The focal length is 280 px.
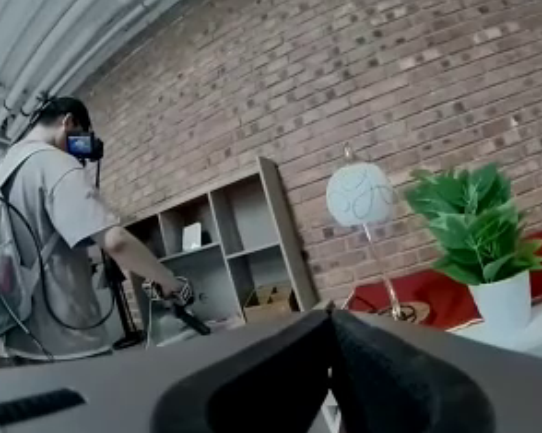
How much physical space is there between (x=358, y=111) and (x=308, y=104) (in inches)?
8.47

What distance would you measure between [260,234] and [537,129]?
1149 mm

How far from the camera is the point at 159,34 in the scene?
151.6 centimetres

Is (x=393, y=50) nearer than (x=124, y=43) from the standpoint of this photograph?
Yes

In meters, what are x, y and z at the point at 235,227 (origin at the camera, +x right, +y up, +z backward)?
(-0.153, -0.048, -1.209)

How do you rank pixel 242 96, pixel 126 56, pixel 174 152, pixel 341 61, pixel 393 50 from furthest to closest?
1. pixel 126 56
2. pixel 174 152
3. pixel 242 96
4. pixel 341 61
5. pixel 393 50

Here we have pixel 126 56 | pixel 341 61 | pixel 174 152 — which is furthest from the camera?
pixel 126 56

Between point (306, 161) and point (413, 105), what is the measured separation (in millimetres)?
471

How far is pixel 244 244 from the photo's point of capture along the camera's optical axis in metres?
1.218

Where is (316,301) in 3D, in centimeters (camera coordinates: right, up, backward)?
(16.8, -33.3, -107.0)

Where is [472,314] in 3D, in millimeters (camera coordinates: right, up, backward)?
(370, -201, -436)

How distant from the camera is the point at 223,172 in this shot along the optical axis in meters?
1.283

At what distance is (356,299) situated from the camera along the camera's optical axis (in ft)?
2.790

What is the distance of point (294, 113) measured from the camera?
3.621 ft

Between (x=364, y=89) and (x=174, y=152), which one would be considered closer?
(x=364, y=89)

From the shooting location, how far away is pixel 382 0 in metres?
0.888

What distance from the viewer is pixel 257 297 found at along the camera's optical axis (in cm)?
113.3

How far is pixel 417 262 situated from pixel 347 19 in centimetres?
104.0

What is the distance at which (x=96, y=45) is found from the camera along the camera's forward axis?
1.584 meters

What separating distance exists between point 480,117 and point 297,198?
767 mm

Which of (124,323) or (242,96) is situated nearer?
(242,96)

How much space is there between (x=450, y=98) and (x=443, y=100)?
2.9 cm

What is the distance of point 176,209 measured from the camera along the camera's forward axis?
4.323 feet
